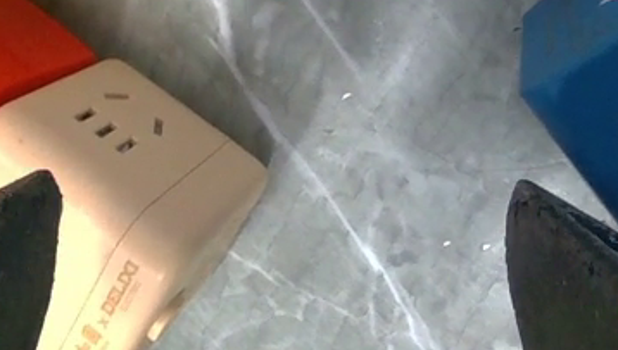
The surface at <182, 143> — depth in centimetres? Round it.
19
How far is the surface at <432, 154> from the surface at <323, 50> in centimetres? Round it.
4
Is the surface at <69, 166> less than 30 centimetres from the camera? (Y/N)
Y.
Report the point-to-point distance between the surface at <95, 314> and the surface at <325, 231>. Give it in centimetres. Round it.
7
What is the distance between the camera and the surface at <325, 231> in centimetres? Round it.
22
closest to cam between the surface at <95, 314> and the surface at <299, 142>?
surface at <95, 314>
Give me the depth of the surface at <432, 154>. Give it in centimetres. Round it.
20
